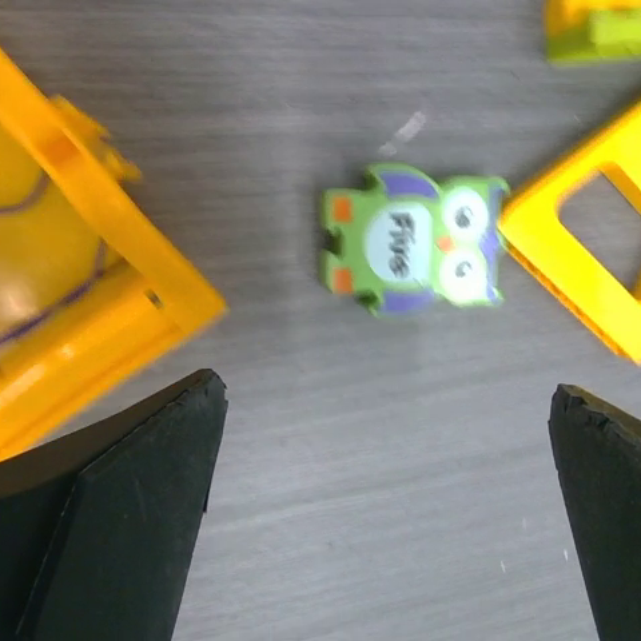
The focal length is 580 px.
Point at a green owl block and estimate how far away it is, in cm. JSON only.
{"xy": [414, 250], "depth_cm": 21.2}
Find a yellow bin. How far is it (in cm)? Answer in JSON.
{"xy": [12, 293], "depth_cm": 19.2}
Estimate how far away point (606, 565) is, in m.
0.107
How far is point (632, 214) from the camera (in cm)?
25.7
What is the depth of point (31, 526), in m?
0.070
